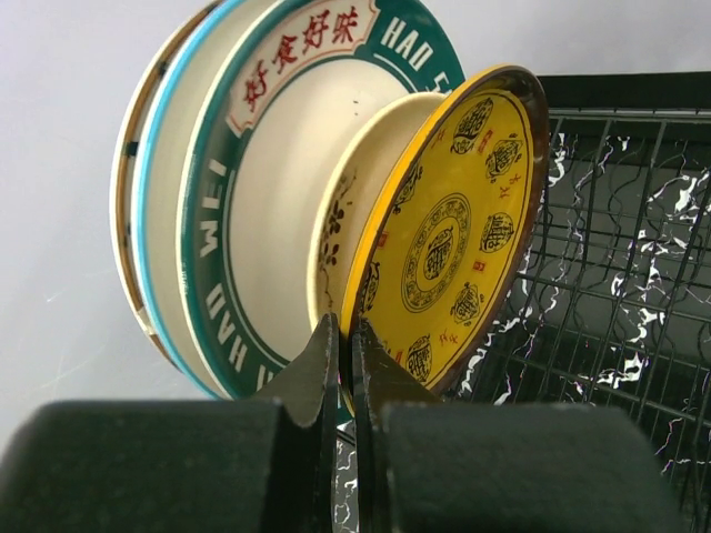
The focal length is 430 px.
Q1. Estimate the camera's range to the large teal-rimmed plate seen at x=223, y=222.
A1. About 15.0 centimeters.

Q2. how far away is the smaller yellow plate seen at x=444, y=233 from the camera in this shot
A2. About 19.7 centimeters.

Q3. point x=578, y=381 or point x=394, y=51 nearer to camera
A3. Point x=394, y=51.

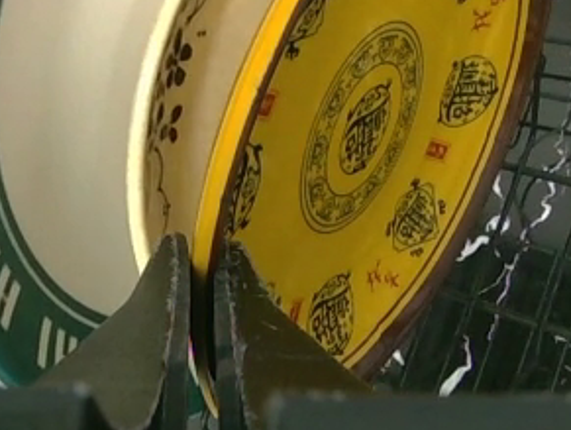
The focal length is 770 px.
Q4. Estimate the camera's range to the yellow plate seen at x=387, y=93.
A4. About 20.2 centimeters.

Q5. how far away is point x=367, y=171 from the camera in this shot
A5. About 21.0 centimeters.

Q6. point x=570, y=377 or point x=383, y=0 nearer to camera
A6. Point x=383, y=0.

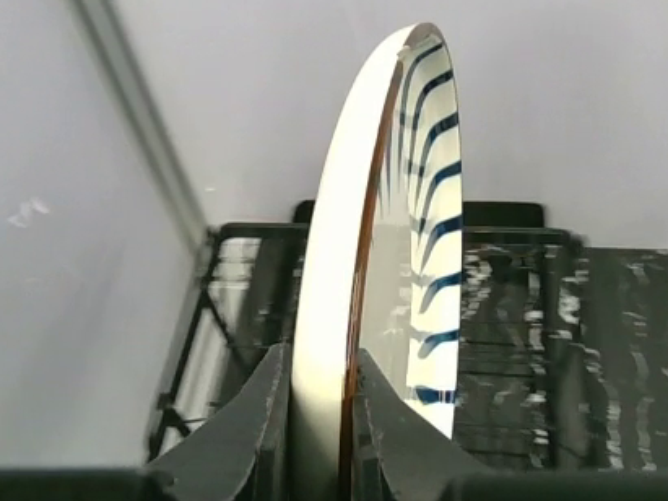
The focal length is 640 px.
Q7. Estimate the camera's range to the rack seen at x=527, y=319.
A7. About 69.1 centimeters.

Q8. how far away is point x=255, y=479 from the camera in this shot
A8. About 7.0 centimeters.

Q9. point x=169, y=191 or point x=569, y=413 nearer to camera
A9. Point x=569, y=413.

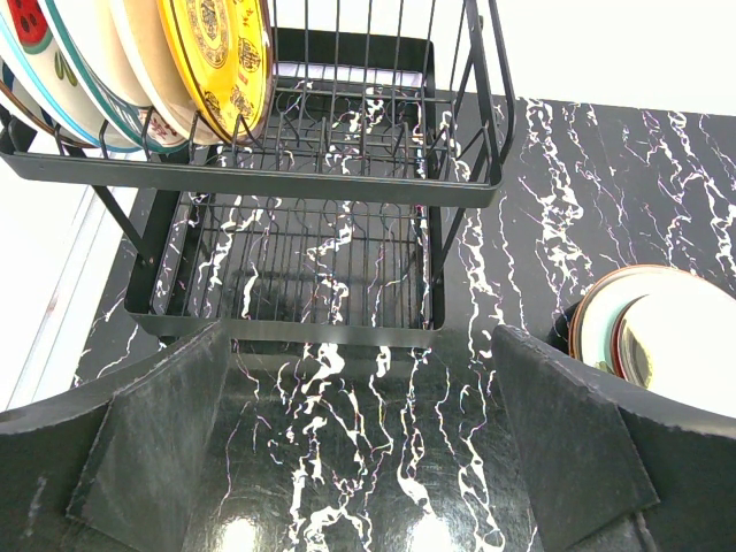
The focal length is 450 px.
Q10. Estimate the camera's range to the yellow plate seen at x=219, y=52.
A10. About 27.5 centimeters.

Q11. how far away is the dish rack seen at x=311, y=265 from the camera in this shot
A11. About 49.0 centimeters.

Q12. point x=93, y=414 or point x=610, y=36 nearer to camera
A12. Point x=93, y=414.

